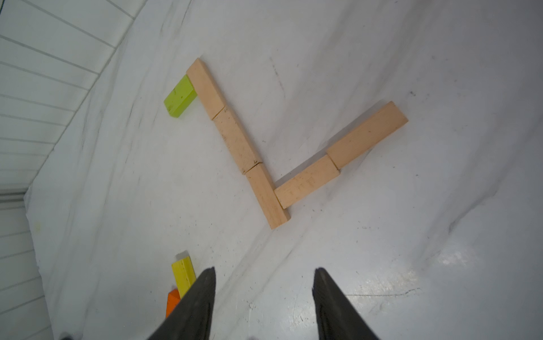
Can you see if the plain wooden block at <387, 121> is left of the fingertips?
No
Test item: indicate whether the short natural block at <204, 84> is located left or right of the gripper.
Left
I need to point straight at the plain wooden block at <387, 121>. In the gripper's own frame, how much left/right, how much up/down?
Right: 11.8 cm; up: 4.5 cm
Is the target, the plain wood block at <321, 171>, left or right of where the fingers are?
Right
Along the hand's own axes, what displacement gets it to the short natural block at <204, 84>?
Left: 8.9 cm; up: 6.8 cm; forward: 23.6 cm
